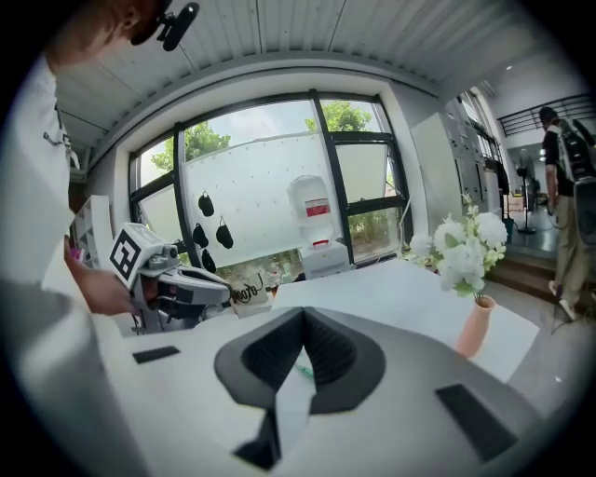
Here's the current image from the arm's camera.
- lens-to-pixel (186, 234) distance: 1.29 meters.
- lens-to-pixel (259, 130) distance: 1.34 meters.
- lens-to-pixel (212, 235) distance: 1.40 meters.
- lens-to-pixel (314, 159) distance: 1.43 meters.
- lens-to-pixel (230, 158) distance: 1.34 meters.
- lens-to-pixel (307, 151) distance: 1.41 meters.
- pixel (187, 167) camera range: 1.28 meters.
